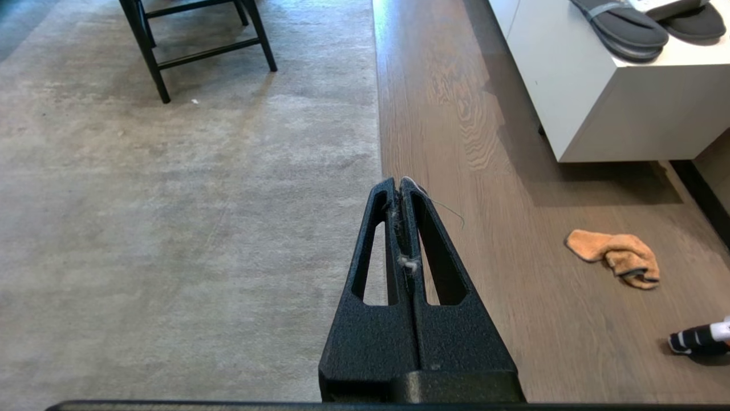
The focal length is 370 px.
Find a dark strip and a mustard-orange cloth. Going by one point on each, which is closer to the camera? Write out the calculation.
Dark strip: at (203, 55), depth ≈ 124.7 cm
Mustard-orange cloth: at (629, 257), depth ≈ 90.4 cm
Comparison: 90.4 < 124.7
Closer to the camera: mustard-orange cloth
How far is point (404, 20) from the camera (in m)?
1.593
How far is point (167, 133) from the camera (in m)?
1.214
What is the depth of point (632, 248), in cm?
91.0
